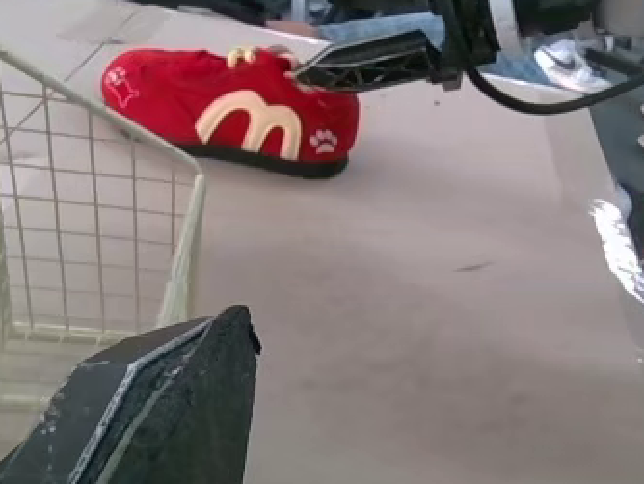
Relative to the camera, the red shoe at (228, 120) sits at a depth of 478 mm.
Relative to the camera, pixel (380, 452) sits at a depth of 306 mm.
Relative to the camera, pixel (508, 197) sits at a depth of 495 mm.
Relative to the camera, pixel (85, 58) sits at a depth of 583 mm.
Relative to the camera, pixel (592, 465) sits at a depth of 307 mm.
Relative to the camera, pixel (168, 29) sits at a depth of 649 mm.
